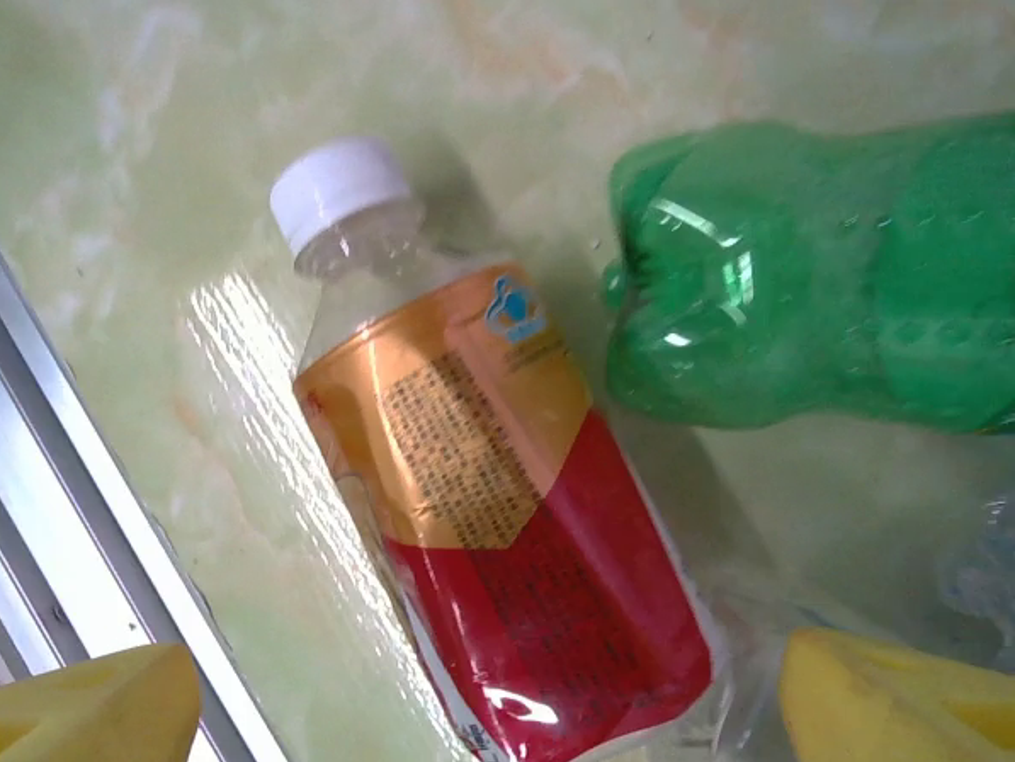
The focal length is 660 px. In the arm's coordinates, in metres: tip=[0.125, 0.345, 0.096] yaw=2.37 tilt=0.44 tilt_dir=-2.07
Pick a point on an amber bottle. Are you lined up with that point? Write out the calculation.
Amber bottle: pixel (505, 545)
Spot straight below the gripper: (505, 612)
Gap right in the image ≈ -0.001 m
Gap up in the image ≈ 0.012 m
Image right, in the arm's axes = (cos(yaw), sin(yaw)) = (cos(2.37), sin(2.37)) = (-0.717, 0.697)
Image up, in the arm's axes = (-sin(yaw), cos(yaw)) = (-0.697, -0.717)
Move = gap right · image right + gap up · image up = -0.001 · (-0.717, 0.697) + 0.012 · (-0.697, -0.717) = (-0.008, -0.009) m
New position = tip + move = (0.125, 0.345) + (-0.008, -0.009) = (0.117, 0.336) m
Length of the move = √((-0.008)² + (-0.009)²) = 0.012 m
Lined up (within 0.02 m)? 0.012 < 0.02, so yes
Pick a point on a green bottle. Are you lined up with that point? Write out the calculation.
Green bottle: pixel (828, 325)
Spot straight below the gripper: (505, 612)
Gap right in the image ≈ 0.058 m
Gap up in the image ≈ 0.049 m
Image right, in the arm's axes = (cos(yaw), sin(yaw)) = (cos(2.37), sin(2.37)) = (-0.717, 0.697)
Image up, in the arm's axes = (-sin(yaw), cos(yaw)) = (-0.697, -0.717)
Move = gap right · image right + gap up · image up = 0.058 · (-0.717, 0.697) + 0.049 · (-0.697, -0.717) = (-0.076, 0.005) m
New position = tip + move = (0.125, 0.345) + (-0.076, 0.005) = (0.049, 0.350) m
Length of the move = √((-0.076)² + 0.005²) = 0.076 m
Lined up (within 0.02 m)? 0.076 ≥ 0.02, so no
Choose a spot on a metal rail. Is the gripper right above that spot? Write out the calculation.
Metal rail: pixel (29, 494)
Spot straight below the gripper: (505, 612)
Gap right in the image ≈ -0.146 m
Gap up in the image ≈ 0.014 m
Image right, in the arm's axes = (cos(yaw), sin(yaw)) = (cos(2.37), sin(2.37)) = (-0.717, 0.697)
Image up, in the arm's axes = (-sin(yaw), cos(yaw)) = (-0.697, -0.717)
Move = gap right · image right + gap up · image up = -0.146 · (-0.717, 0.697) + 0.014 · (-0.697, -0.717) = (0.095, -0.112) m
New position = tip + move = (0.125, 0.345) + (0.095, -0.112) = (0.220, 0.233) m
Length of the move = √(0.095² + (-0.112)²) = 0.147 m
Lined up (within 0.02 m)? 0.147 ≥ 0.02, so no
